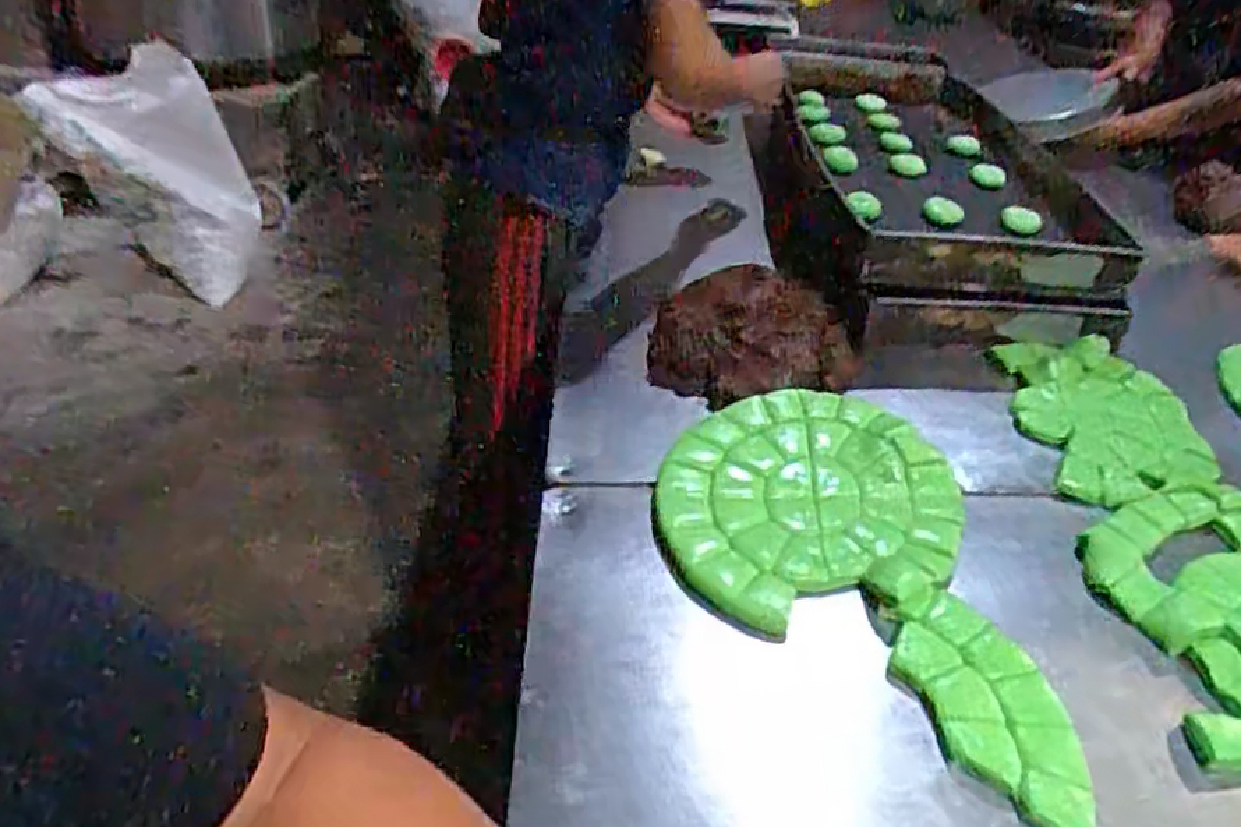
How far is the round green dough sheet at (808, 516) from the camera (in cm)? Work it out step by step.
Opposite edges: (651, 514), (964, 514)
True span ≈ 29.6 cm
Span in the image = 964 - 651 = 313 px
Focal length ≈ 890 px
Depth = focal length * true span / span in the image = 890 * 29.6 / 313 = 84.2 cm
